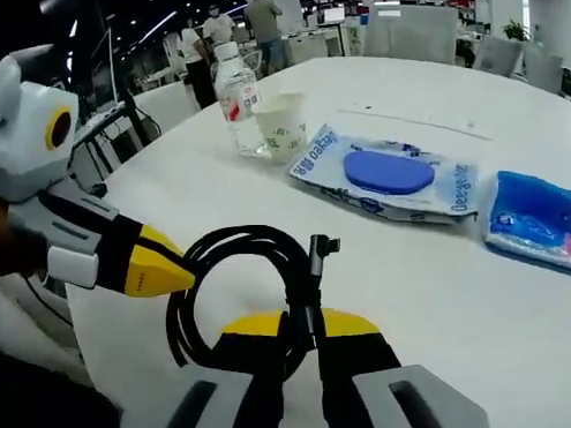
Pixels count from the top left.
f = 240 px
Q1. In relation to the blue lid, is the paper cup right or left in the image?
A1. left

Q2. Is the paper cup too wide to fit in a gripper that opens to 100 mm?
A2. no

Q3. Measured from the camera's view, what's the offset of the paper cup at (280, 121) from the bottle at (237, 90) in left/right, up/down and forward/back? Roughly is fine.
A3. right by 66 mm, down by 56 mm, back by 9 mm

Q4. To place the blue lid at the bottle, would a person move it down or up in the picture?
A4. up

